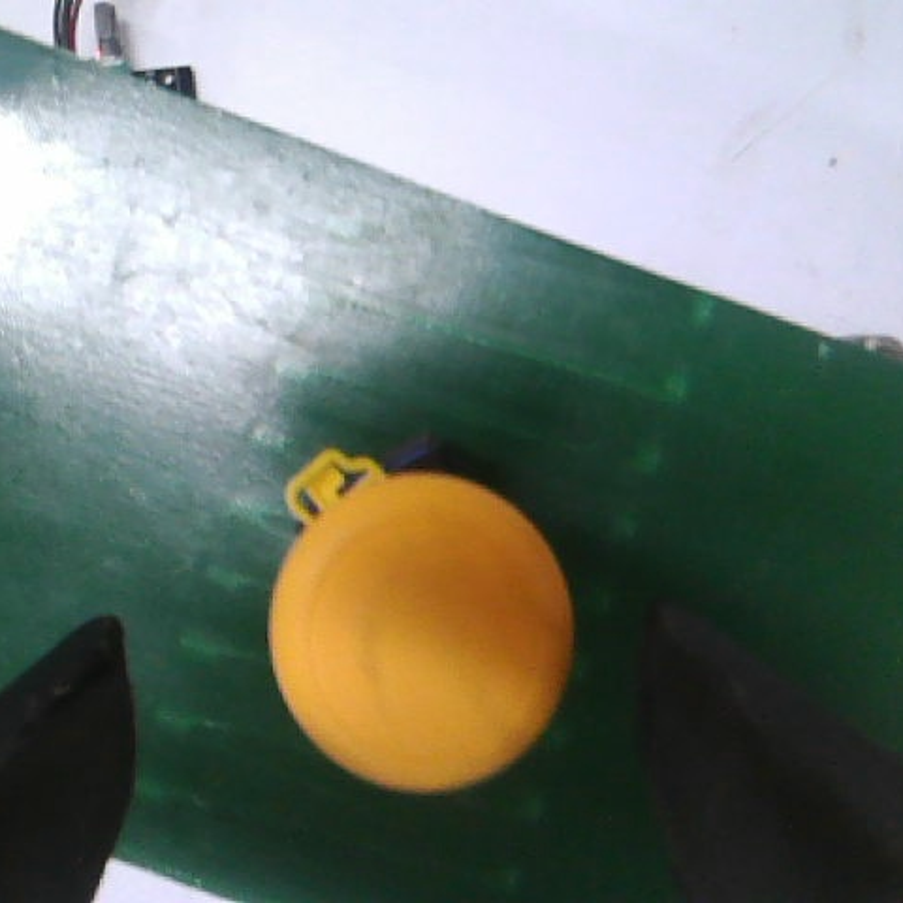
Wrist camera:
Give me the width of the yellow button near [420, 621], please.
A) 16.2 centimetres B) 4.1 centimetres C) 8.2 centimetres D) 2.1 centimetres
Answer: B
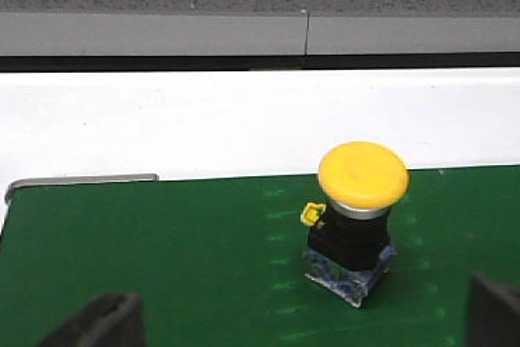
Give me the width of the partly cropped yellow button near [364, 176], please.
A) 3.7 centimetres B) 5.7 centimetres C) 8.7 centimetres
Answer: A
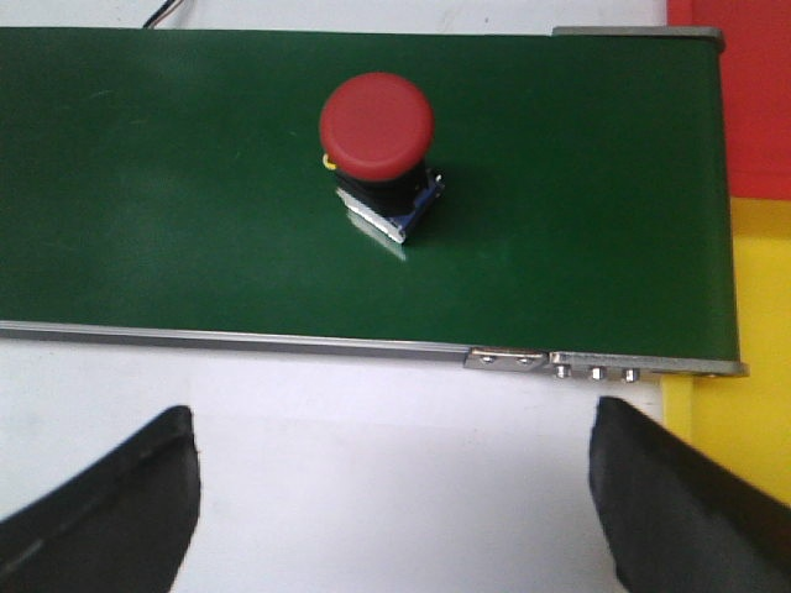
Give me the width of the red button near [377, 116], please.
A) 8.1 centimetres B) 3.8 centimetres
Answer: B
